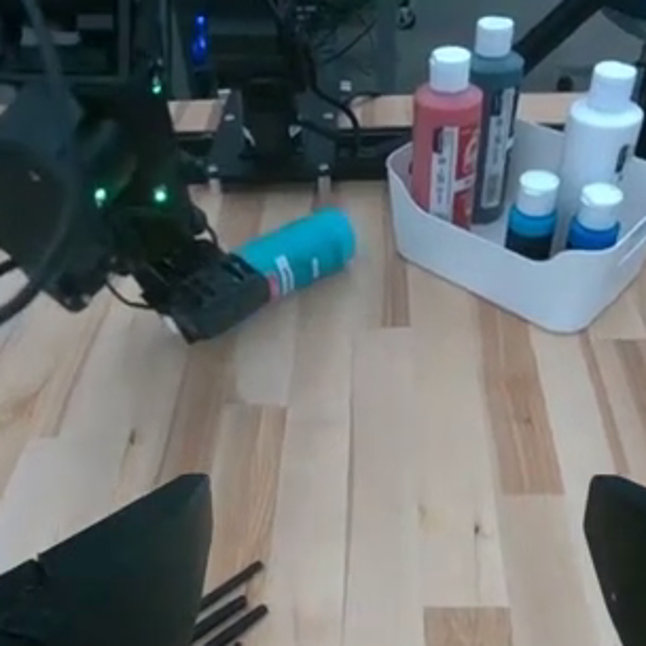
If you swept your eyes up from the bottom edge of the picture, which of the teal paint bottle seen at (x=301, y=253) or the red bottle seen at (x=447, y=98) would you come to first?
=> the teal paint bottle
If the robot kept only the right half of the image, would the white bottle seen at (x=604, y=123) still be visible?
=> yes
If you cropped inward from the left edge of this photo, which would be cut off first, the teal paint bottle seen at (x=301, y=253) or the white bottle seen at (x=604, y=123)?
=> the teal paint bottle
Numbering the items starting from the image's right edge, which gets number 1, the red bottle seen at (x=447, y=98) or the teal paint bottle seen at (x=301, y=253)?
=> the red bottle
Which half of the photo, right or left, would you crop off to keep the red bottle seen at (x=447, y=98)?
=> left
If you swept your eyes up from the bottom edge of the picture, which of the red bottle seen at (x=447, y=98) or the teal paint bottle seen at (x=301, y=253) would you come to first?
=> the teal paint bottle
